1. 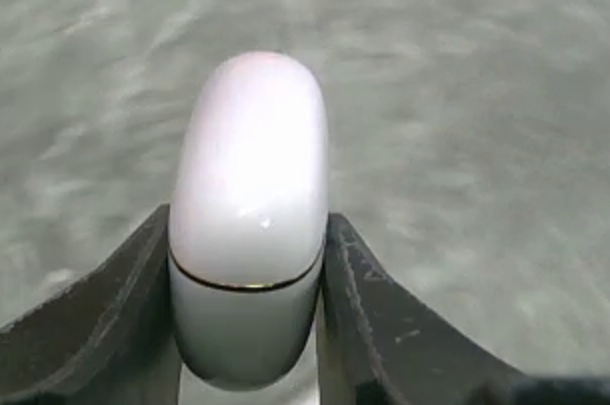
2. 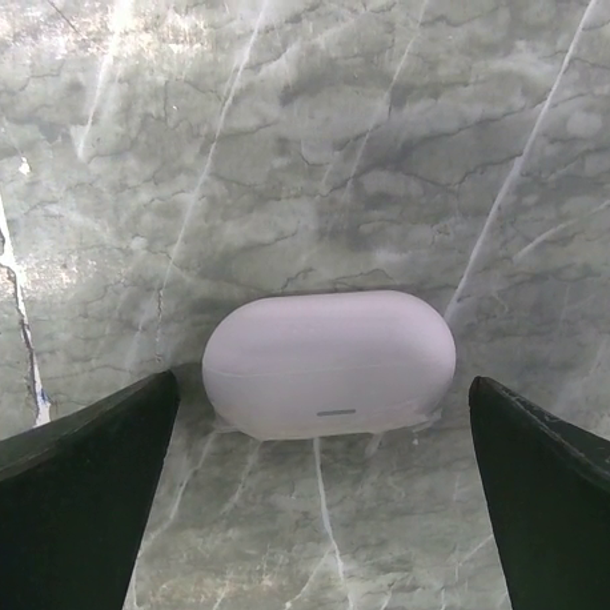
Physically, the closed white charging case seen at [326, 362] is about 3 inches in length.
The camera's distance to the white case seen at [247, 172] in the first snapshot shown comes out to 4 inches.
